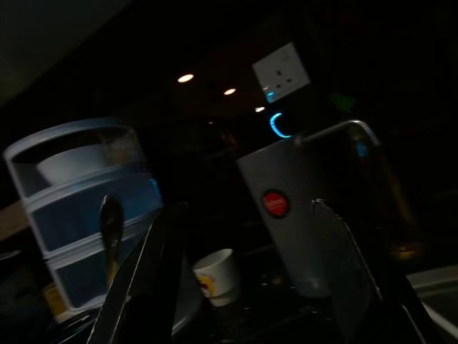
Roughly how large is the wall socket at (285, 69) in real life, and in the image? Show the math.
True span: about 8.8 cm
Edge pixels: (260, 82), (300, 62)
Apparent span = sqrt((300 - 260)^2 + (82 - 62)^2) = 45 px
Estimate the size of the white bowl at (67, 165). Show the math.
True span: about 12.3 cm
Edge pixels: (41, 174), (105, 152)
Apparent span = sqrt((105 - 41)^2 + (174 - 152)^2) = 68 px
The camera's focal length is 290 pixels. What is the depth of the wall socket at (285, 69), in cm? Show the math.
Distance = focal length * true span / apparent span = 290 * 8.8 / 45 = 56.7 cm
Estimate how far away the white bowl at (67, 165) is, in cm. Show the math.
Distance = focal length * true span / apparent span = 290 * 12.3 / 68 = 52.5 cm
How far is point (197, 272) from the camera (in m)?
0.540
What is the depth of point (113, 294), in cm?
6.7
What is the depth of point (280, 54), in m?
0.579
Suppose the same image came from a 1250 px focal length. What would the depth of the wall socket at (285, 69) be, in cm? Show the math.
Distance = focal length * true span / apparent span = 1250 * 8.8 / 45 = 244.4 cm
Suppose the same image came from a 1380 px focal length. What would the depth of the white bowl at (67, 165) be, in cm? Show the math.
Distance = focal length * true span / apparent span = 1380 * 12.3 / 68 = 249.6 cm
